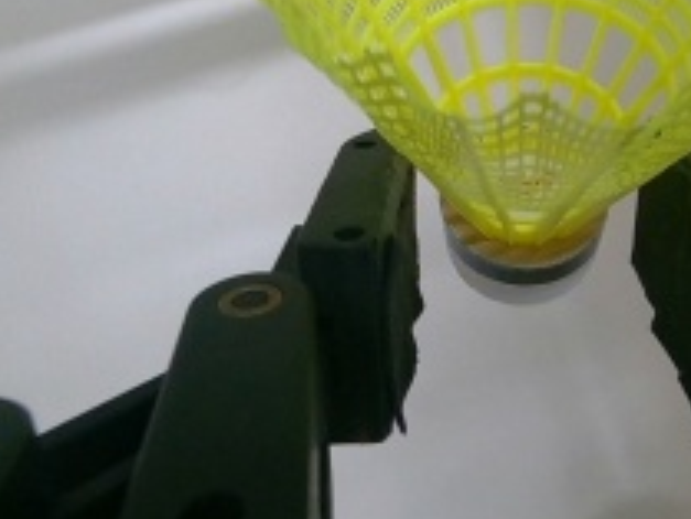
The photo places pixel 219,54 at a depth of 19.6cm.
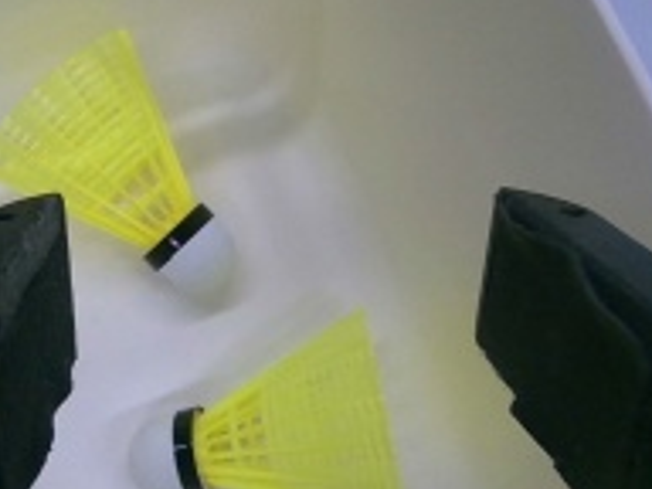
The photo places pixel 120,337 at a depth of 24.0cm.
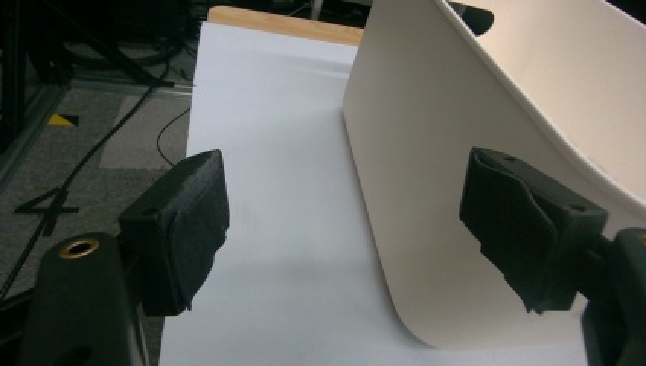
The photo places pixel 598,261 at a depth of 6.8cm.
